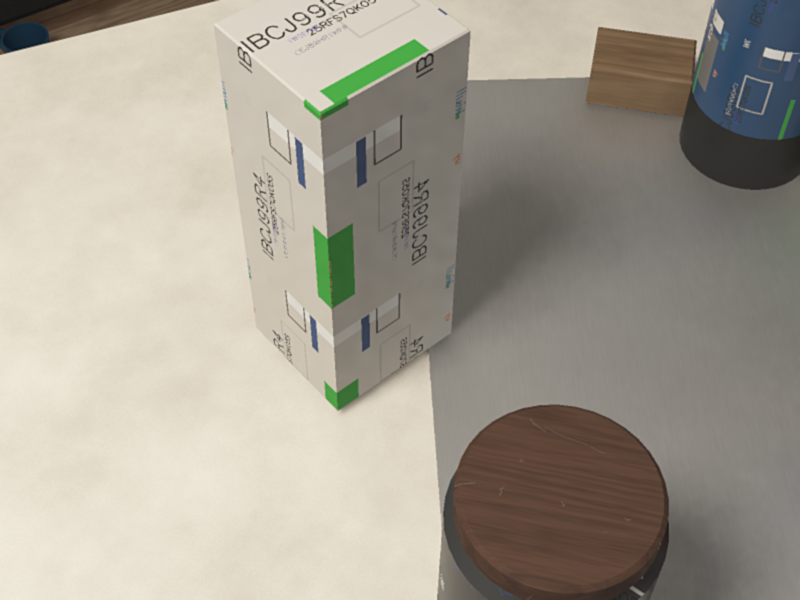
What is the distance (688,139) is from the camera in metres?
0.71

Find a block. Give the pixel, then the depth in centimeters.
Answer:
(641,71), 72.0 centimeters

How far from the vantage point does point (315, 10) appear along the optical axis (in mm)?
485

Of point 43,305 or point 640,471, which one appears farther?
point 43,305

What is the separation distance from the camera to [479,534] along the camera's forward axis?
16.40 inches

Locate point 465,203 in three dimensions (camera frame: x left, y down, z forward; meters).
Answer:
(-0.037, -0.055, 0.692)

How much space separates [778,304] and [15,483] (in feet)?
1.31

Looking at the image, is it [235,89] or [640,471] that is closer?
[640,471]

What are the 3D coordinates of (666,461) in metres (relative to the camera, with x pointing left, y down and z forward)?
(-0.129, 0.078, 0.586)

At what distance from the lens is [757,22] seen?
61.6cm

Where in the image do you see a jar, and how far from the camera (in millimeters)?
(554, 511), 422 millimeters

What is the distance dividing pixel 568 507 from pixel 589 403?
0.19 metres

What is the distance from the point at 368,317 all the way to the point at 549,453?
0.15m

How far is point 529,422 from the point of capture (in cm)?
44.5

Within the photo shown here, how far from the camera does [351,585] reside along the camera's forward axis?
0.55 metres

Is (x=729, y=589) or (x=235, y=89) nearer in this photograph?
(x=235, y=89)

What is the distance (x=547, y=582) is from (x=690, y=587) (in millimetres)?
165

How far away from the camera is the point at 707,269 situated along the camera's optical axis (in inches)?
26.07

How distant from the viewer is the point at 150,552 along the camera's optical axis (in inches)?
21.95
